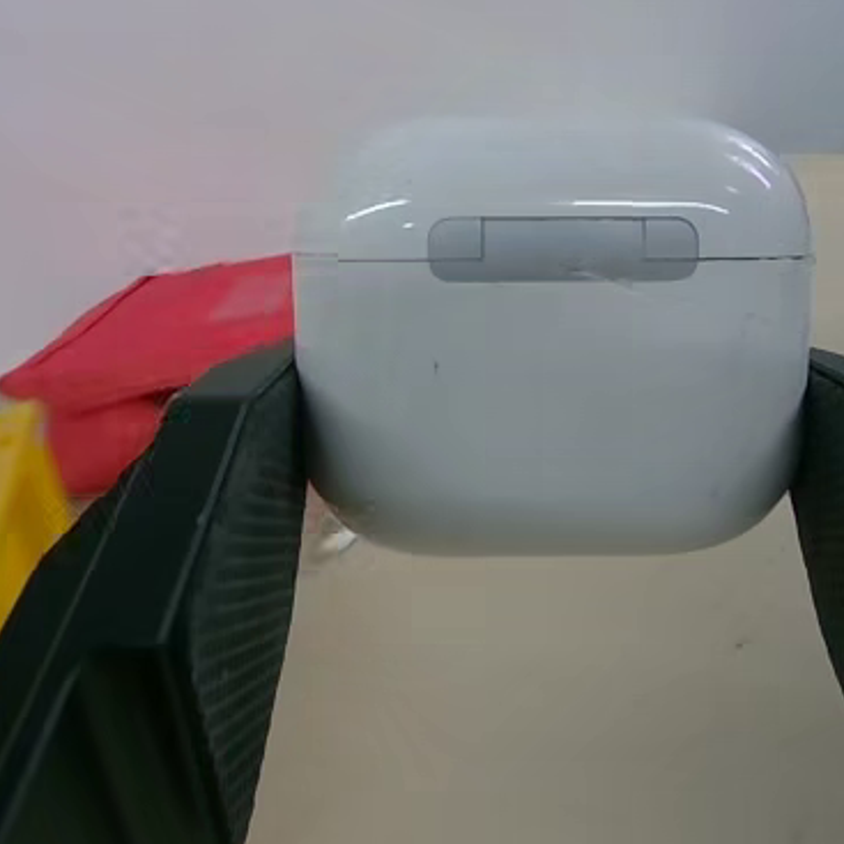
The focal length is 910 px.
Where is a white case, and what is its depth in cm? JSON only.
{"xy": [555, 311], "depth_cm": 8.6}
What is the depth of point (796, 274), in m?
0.086
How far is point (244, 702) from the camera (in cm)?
7.0
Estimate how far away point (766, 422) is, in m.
0.088
